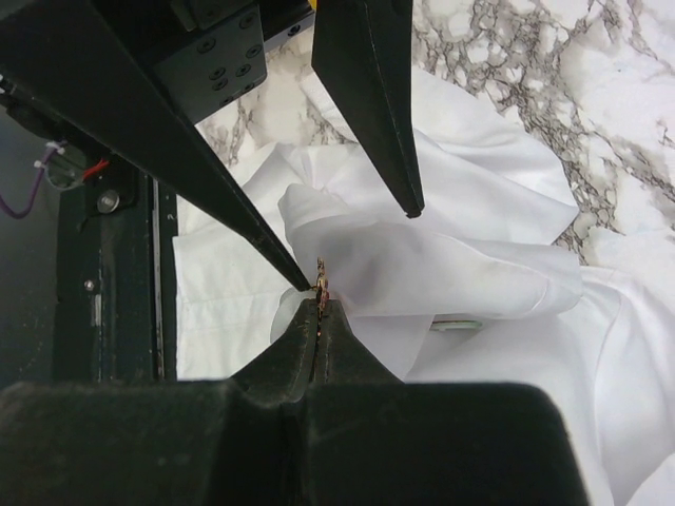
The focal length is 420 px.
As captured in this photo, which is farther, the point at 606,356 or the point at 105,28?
the point at 606,356

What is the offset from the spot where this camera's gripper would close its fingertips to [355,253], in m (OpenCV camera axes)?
(0.014, -0.020, 0.061)

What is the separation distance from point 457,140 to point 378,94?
0.29m

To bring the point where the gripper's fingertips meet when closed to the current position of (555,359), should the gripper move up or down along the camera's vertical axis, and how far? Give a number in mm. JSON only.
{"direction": "down", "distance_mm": 55}

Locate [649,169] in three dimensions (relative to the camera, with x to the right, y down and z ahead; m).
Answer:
(0.268, -0.075, 0.355)

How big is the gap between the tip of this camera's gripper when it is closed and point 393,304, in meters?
0.05

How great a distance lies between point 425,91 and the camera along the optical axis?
42.7 cm

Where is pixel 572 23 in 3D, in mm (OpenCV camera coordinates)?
(232, -232, 410)

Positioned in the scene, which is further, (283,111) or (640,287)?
(283,111)

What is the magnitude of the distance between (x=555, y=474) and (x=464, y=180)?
1.207 feet

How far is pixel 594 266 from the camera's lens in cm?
34.5

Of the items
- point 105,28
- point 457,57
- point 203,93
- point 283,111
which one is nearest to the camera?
point 105,28

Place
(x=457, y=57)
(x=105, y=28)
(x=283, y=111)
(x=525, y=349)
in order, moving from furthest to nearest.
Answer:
(x=283, y=111), (x=457, y=57), (x=525, y=349), (x=105, y=28)

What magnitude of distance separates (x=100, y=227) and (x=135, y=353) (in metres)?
0.16

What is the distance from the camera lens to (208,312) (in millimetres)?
420

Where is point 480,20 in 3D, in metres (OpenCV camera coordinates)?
(0.149, -0.250, 0.437)

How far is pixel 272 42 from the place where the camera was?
15.6 cm

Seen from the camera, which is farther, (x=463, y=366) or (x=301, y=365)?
(x=463, y=366)

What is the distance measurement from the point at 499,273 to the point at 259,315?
25.6 cm

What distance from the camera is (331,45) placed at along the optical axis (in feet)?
0.47

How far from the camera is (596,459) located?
0.27m

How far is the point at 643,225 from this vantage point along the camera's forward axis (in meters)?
0.34

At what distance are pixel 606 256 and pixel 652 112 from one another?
0.14 meters

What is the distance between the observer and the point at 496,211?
369mm

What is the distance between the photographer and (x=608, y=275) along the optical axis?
1.115ft

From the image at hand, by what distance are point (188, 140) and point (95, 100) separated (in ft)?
0.08

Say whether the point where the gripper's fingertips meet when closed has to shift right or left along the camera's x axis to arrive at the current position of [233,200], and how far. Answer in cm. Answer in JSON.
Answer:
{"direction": "left", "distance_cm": 2.6}
